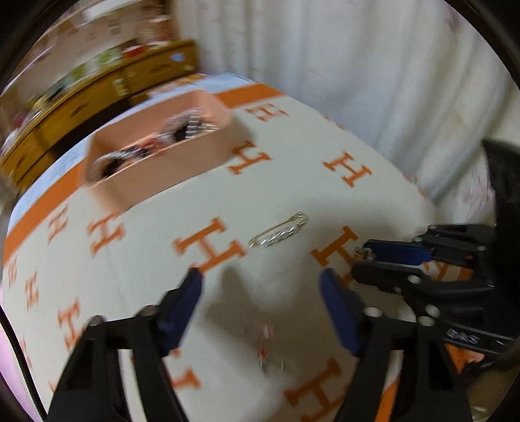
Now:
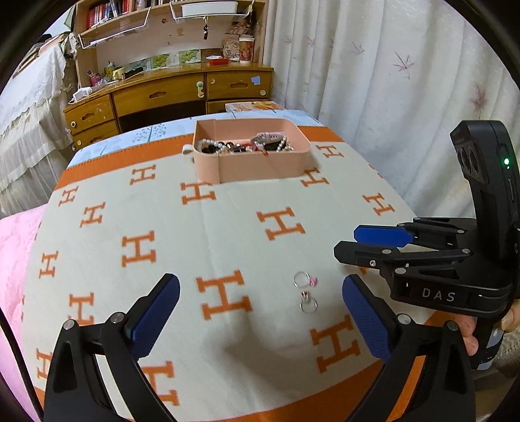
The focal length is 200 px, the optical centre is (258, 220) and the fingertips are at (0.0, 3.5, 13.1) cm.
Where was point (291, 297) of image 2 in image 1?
[246, 363]
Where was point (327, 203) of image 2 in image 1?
[272, 192]
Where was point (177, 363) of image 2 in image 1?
out of view
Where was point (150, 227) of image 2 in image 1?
[74, 294]
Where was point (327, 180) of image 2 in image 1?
[266, 154]
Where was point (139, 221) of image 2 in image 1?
[63, 290]
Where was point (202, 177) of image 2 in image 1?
[107, 207]
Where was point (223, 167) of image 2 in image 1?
[119, 189]
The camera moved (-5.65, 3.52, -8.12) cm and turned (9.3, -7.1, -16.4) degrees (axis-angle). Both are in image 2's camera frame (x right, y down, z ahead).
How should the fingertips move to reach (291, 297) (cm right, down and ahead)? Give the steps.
Same point in image 1: (246, 363)
Lens distortion: too large to triangulate
Estimated depth ≈ 18.1 cm
Right of the camera ≈ 3.2 cm
Down from the camera ≈ 7.4 cm
From the fingertips = (right, down, depth) - fingertips = (3.2, 7.4, 18.1) - (0.0, 3.5, 13.1) = (3.2, 3.9, 5.0) cm
Would closing now pinch that exact spot? no
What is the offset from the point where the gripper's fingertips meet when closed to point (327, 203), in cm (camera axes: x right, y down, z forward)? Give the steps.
Same point in image 1: (272, 192)
Lens distortion: small
With the camera's turn undone = (272, 192) rotated by (-9.3, 7.1, 16.4) degrees = (300, 233)
Parallax in y = 233 - 203 = 30 px
Pixels from centre = 233 - 220 = 13 px
Depth = (focal length * move down - pixels from centre * move ahead) / parallax = (200 * 3.52 - 13 * (-8.12)) / 30 = (704 - (-105.56)) / 30 = 809.56 / 30 = 27.0 cm
Right of the camera ≈ 9.7 cm
Down from the camera ≈ -2.3 cm
From the fingertips = (right, down, depth) - fingertips = (9.7, -2.3, 27.0) - (0.0, 3.5, 13.1) = (9.7, -5.8, 13.9) cm
Would closing now pinch that exact spot? no
